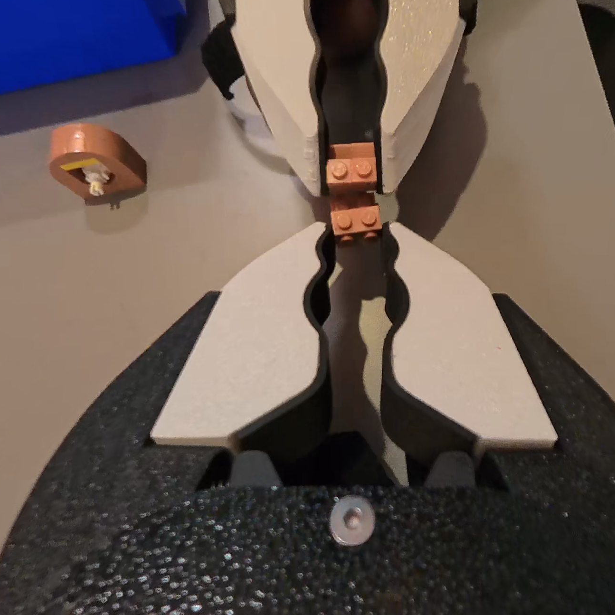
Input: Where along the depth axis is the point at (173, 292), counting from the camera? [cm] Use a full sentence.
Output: From where the picture was taken, the point at (173, 292) is about 18.3cm away.
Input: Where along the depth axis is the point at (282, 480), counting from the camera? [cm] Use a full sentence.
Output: From where the picture was taken, the point at (282, 480) is about 15.3cm away.
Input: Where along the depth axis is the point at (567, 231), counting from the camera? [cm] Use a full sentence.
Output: From where the picture was taken, the point at (567, 231) is about 15.2cm away.
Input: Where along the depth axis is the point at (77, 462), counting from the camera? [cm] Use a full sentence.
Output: From where the picture was taken, the point at (77, 462) is about 6.8cm away.
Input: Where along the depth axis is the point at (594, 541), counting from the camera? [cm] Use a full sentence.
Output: From where the picture was taken, the point at (594, 541) is about 4.9cm away.
